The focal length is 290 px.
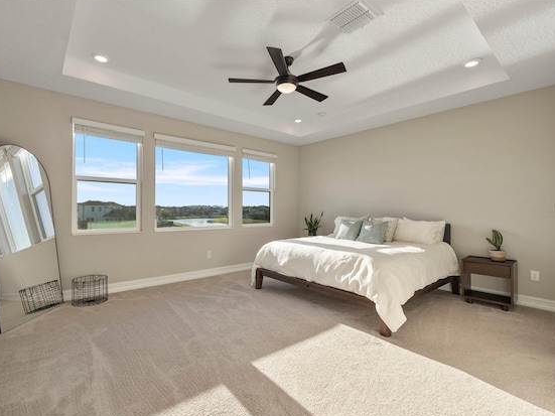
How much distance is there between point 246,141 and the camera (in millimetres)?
5216

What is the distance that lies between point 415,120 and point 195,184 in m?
3.51

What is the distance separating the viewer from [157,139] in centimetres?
410

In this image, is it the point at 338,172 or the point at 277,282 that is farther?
the point at 338,172

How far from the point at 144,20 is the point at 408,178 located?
396 cm

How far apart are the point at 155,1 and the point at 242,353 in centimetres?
274

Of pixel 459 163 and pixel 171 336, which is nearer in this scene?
pixel 171 336

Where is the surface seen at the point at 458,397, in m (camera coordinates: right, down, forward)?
(1.08, 1.13, 1.80)

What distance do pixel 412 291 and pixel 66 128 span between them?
13.9 feet

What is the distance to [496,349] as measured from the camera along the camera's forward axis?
2413 mm

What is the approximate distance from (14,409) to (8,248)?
1.77 metres

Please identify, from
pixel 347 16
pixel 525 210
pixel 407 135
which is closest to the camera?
pixel 347 16

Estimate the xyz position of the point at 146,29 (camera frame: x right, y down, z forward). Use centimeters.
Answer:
(-114, -154, 247)

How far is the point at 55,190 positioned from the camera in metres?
3.29

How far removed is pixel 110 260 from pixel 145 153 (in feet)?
4.97

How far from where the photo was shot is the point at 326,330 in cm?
268

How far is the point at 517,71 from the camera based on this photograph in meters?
3.03

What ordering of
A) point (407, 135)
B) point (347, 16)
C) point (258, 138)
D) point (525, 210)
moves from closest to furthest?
point (347, 16) → point (525, 210) → point (407, 135) → point (258, 138)

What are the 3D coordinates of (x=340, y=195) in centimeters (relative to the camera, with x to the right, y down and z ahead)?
(116, -22, 546)

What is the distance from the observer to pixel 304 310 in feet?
10.4

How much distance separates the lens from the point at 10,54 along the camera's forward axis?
8.23 ft

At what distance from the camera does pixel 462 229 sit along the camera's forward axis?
13.2ft

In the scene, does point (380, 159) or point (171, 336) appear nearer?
point (171, 336)
